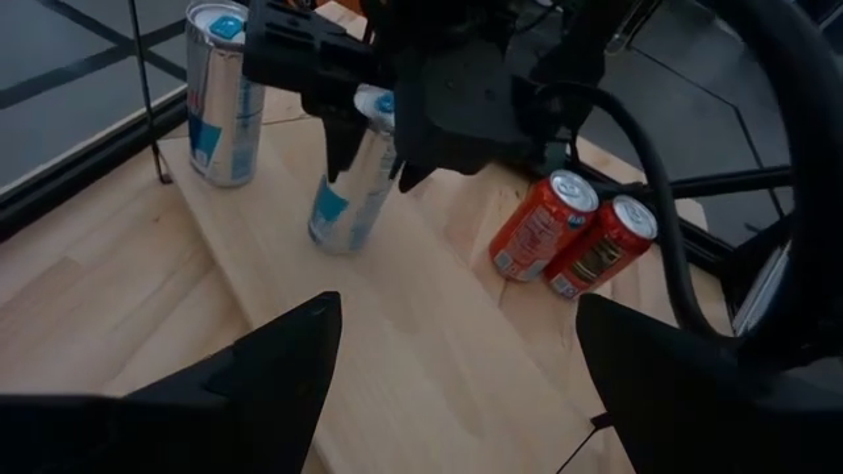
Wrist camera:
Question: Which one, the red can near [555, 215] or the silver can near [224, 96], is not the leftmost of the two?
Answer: The red can.

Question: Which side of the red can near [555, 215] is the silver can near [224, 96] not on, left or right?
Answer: Right.

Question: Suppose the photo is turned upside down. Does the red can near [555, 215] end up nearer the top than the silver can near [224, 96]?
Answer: Yes.

